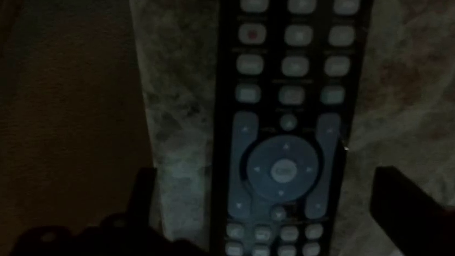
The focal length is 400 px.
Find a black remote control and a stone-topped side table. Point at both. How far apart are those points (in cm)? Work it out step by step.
Black remote control: pixel (284, 108), depth ≈ 13.3 cm
Stone-topped side table: pixel (441, 55), depth ≈ 15.6 cm
Gap in the image plane ≈ 7.0 cm
Depth gap = 15.6 − 13.3 = 2.3 cm
Straight-line distance = √(gap in the image plane² + depth gap²) = √(7.0² + 2.3²) = 7.4 cm
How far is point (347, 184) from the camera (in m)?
0.18
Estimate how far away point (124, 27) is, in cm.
68.9
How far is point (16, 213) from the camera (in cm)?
81.6
